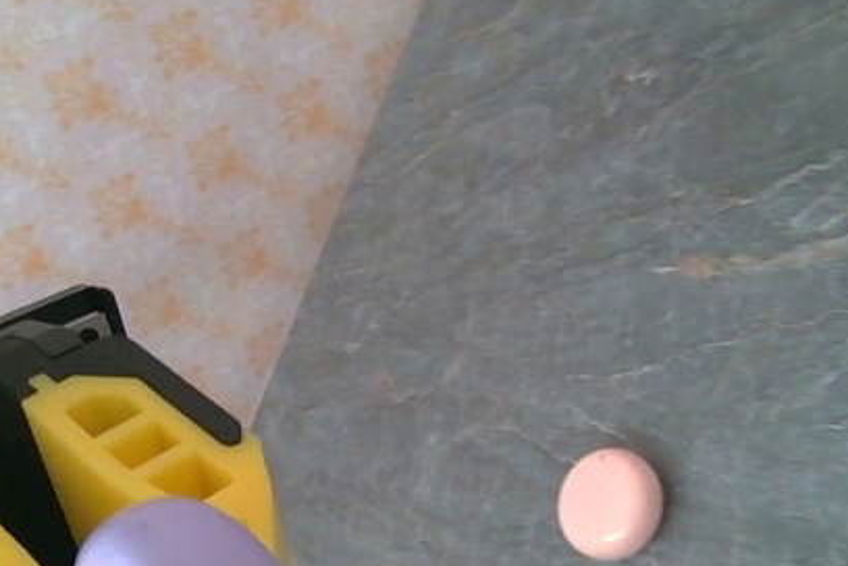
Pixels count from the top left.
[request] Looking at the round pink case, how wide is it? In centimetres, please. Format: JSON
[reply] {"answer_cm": 5}
